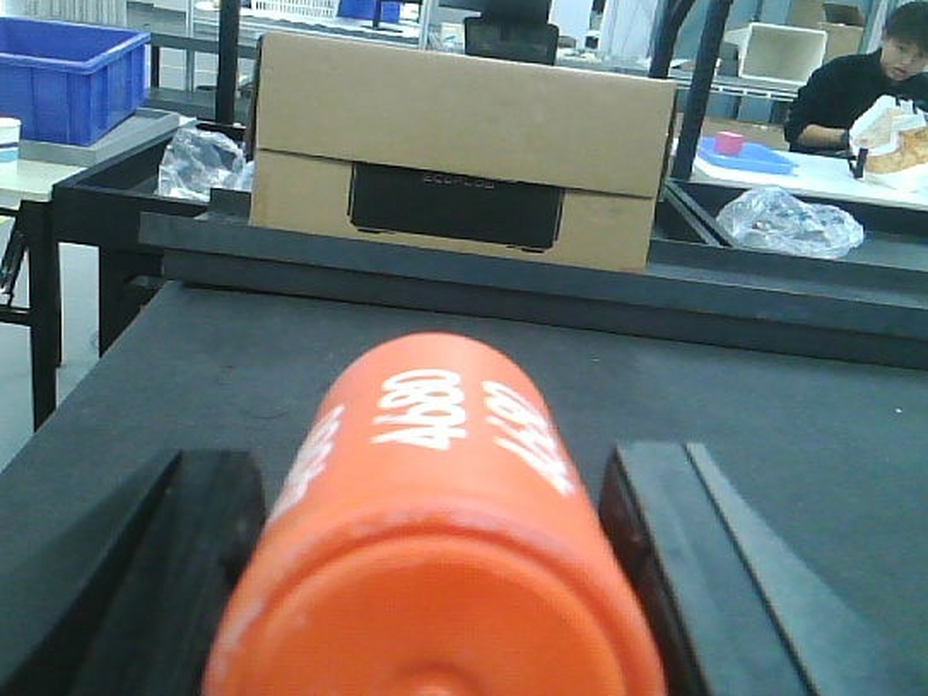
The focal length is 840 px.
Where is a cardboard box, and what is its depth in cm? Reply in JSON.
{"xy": [393, 144], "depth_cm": 92.6}
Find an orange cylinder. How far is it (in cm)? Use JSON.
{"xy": [434, 570], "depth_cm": 8.5}
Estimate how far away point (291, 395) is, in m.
0.76
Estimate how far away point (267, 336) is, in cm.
86.5
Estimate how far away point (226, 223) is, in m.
0.93
